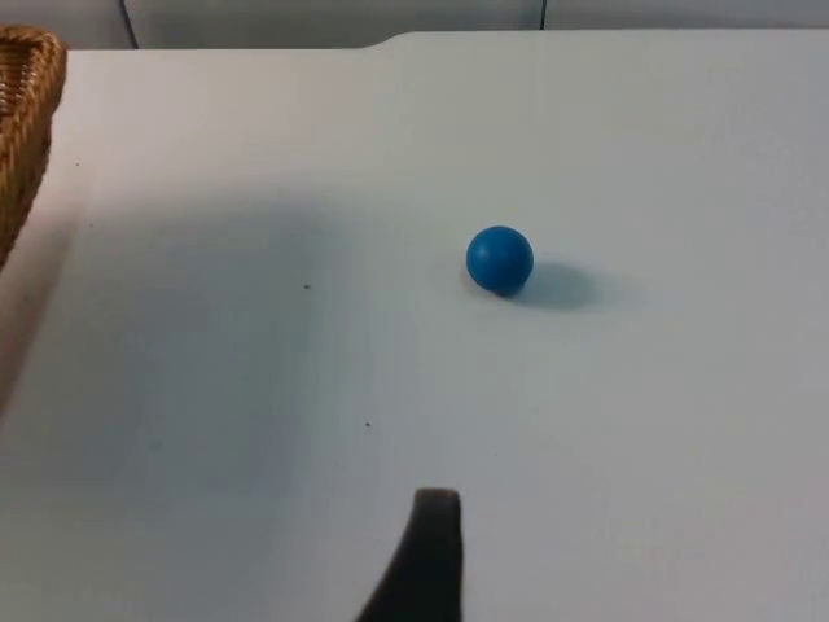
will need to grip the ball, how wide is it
44 mm.
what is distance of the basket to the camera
441 mm.
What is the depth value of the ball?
500 mm.
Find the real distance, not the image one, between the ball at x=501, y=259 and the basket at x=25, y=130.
285 mm.
